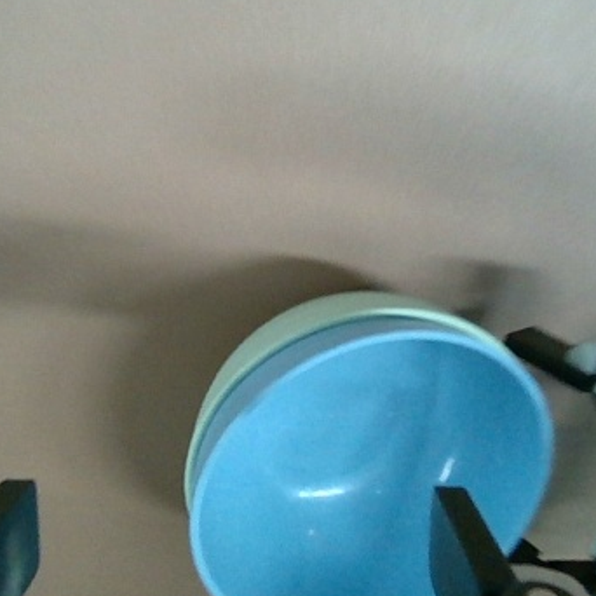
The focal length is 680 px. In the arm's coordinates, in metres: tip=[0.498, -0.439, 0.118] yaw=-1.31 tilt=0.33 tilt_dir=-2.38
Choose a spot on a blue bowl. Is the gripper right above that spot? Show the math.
Blue bowl: at (319, 459)
Spot straight below the gripper: (202, 312)
Gap right in the picture ≈ 0.045 m
Gap up in the picture ≈ -0.067 m
Picture right, in the arm's axes = (cos(yaw), sin(yaw)) = (cos(-1.31), sin(-1.31)) = (0.258, -0.966)
Picture up, in the arm's axes = (-sin(yaw), cos(yaw)) = (0.966, 0.258)
Move = gap right × picture right + gap up × picture up = 0.045 × (0.258, -0.966) + (-0.067) × (0.966, 0.258) = (-0.053, -0.061) m
New position = tip + move = (0.498, -0.439) + (-0.053, -0.061) = (0.445, -0.500) m
Distance to move = √((-0.053)² + (-0.061)²) = 0.081 m
Lined up (within 0.02 m)? 0.081 ≥ 0.02, so no
